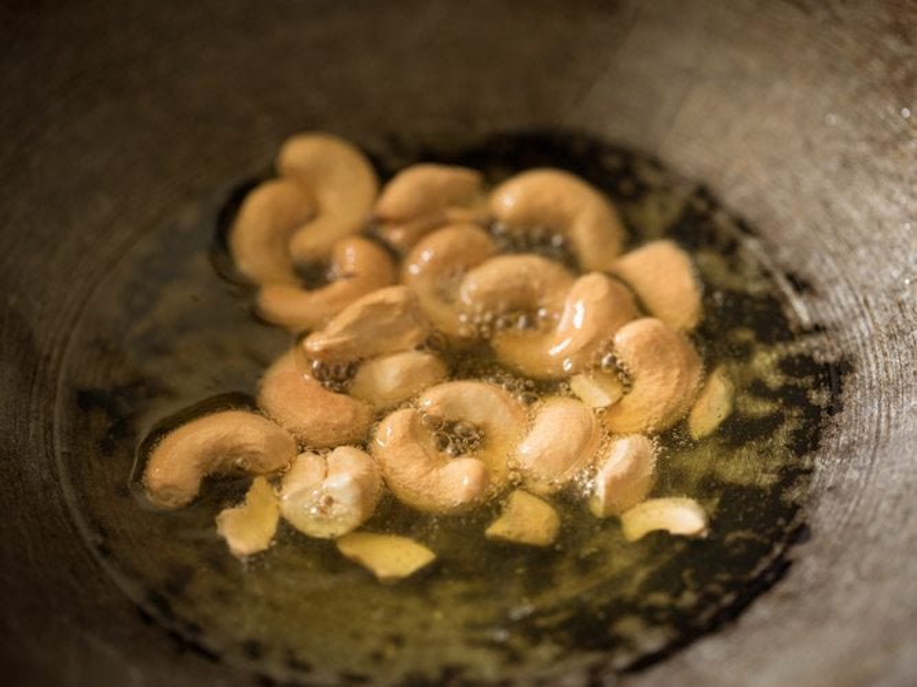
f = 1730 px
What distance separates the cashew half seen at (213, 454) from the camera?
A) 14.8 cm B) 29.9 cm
B

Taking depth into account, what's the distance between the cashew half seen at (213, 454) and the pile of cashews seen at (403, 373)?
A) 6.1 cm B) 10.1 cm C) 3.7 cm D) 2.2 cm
C

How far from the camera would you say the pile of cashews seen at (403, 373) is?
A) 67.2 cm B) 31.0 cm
B

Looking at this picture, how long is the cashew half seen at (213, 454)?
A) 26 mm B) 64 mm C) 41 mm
A

